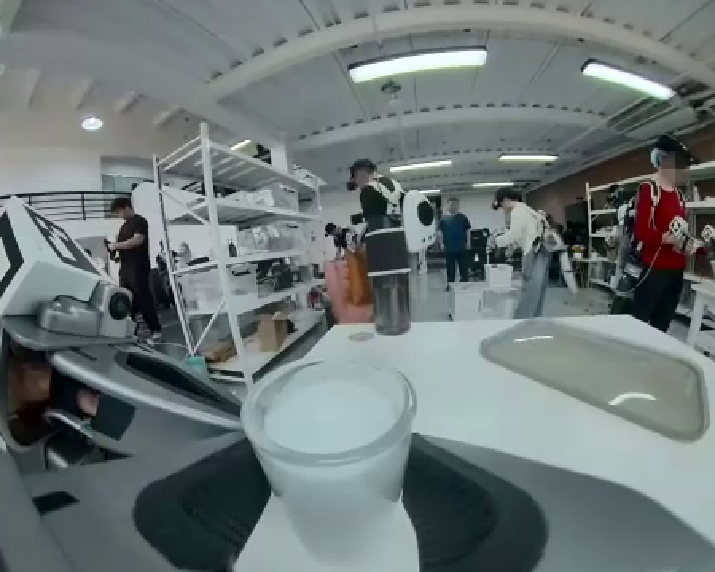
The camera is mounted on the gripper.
Estimate how far the spot at pixel [392, 263] lies from the spot at pixel [285, 133] in the physical scene. [centimeters] A rough figure will do. Return JSON.
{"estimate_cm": 397}

what is distance of the spot at pixel [285, 133] to the camera
[centimeters] A rough figure will do. Return JSON.
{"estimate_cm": 344}

camera to the spot at pixel [440, 180] distance pls
[centimeters] A rough figure will do. Return JSON.
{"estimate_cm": 597}

which one closer to camera, the spot at pixel [212, 112] or the spot at pixel [183, 214]? Return JSON.
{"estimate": "spot at pixel [183, 214]"}

Say whether the spot at pixel [392, 263] sits closer to the lens than the spot at pixel [201, 314] does. Return JSON.
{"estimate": true}

Find the distance between the spot at pixel [451, 153] and the camera. [centimeters] A rough figure will do. Return JSON.
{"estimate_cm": 507}

need distance the spot at pixel [440, 180] to the spot at pixel [183, 214]
[centimeters] A rough figure will do. Return JSON.
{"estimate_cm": 598}

